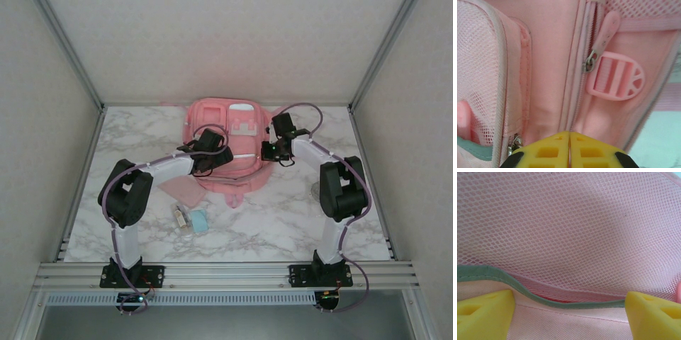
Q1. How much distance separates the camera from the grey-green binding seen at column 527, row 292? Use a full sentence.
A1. In camera coordinates, the grey-green binding seen at column 527, row 292 has a depth of 3.5 inches.

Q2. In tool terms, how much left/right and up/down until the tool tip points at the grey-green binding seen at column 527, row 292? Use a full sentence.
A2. Lining up the fingers on the grey-green binding seen at column 527, row 292 means moving them 1.1 inches left and 0.3 inches up.

